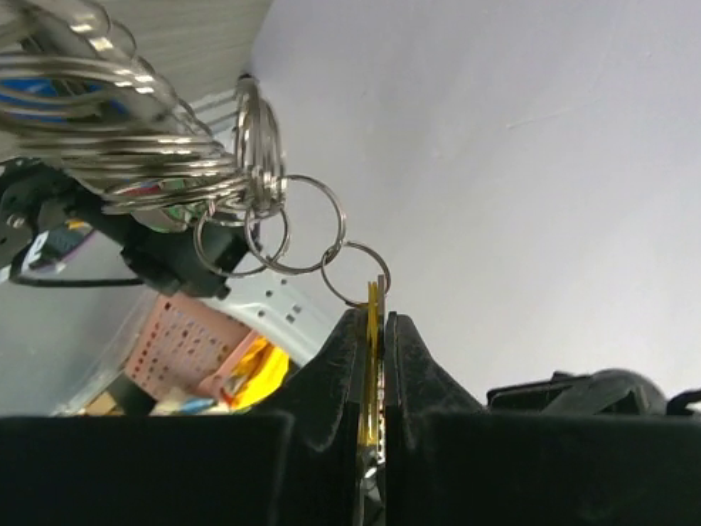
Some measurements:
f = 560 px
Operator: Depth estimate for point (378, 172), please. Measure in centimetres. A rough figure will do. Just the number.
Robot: 75
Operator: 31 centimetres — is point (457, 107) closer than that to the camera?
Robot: nope
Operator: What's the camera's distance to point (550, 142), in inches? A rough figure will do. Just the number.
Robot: 26
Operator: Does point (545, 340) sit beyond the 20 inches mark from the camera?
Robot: yep
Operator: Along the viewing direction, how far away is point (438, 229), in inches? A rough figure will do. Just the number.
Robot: 30
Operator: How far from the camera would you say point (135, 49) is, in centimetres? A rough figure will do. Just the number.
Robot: 43
